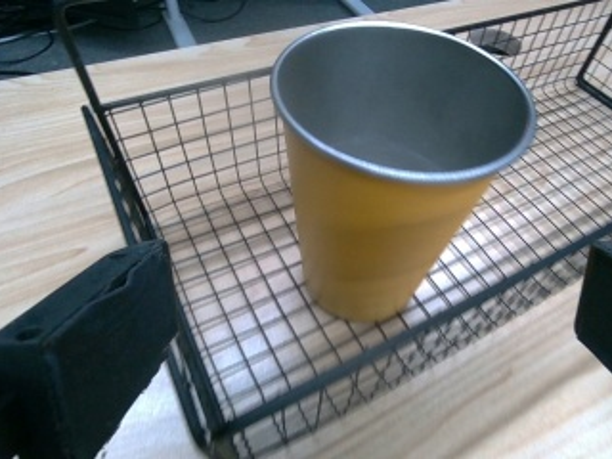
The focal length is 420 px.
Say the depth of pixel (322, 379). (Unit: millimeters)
roughly 107 mm
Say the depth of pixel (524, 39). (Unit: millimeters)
roughly 384 mm
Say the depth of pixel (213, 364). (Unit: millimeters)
roughly 189 mm
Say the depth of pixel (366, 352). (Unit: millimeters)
roughly 112 mm
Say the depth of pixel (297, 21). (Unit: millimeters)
roughly 1620 mm
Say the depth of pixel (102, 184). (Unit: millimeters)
roughly 255 mm
